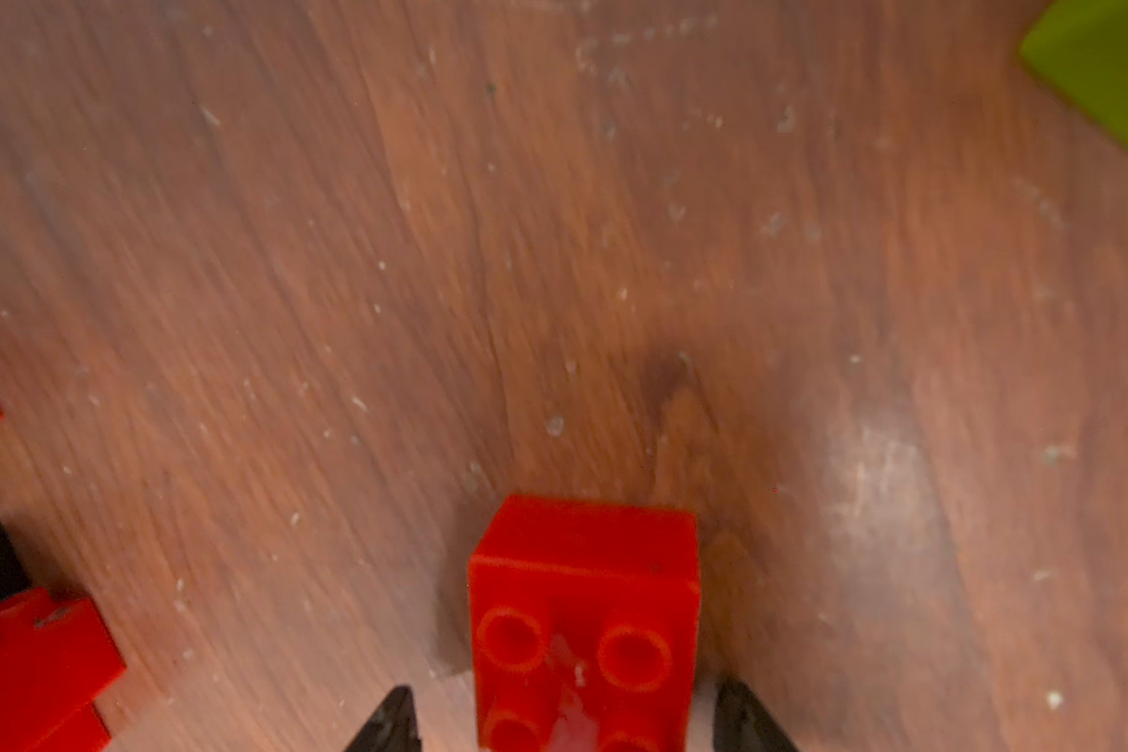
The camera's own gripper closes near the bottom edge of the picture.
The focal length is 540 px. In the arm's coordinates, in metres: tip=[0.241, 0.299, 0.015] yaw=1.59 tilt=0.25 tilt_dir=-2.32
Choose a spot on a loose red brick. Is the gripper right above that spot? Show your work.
Loose red brick: at (583, 638)
Where the gripper would land: (574, 718)
Offset right in the image ~ 0.002 m
Offset up in the image ~ 0.023 m
Image right, in the arm's axes = (cos(yaw), sin(yaw)) = (cos(1.59), sin(1.59)) = (-0.019, 1.000)
Image up, in the arm's axes = (-sin(yaw), cos(yaw)) = (-1.000, -0.019)
Move = offset right * image right + offset up * image up = 0.002 * (-0.019, 1.000) + 0.023 * (-1.000, -0.019) = (-0.023, 0.002) m
Goal = tip + move = (0.241, 0.299) + (-0.023, 0.002) = (0.218, 0.301) m
Length of the move = sqrt((-0.023)**2 + 0.002**2) = 0.023 m
Lined up (within 0.02 m)? 0.023 >= 0.02, so no
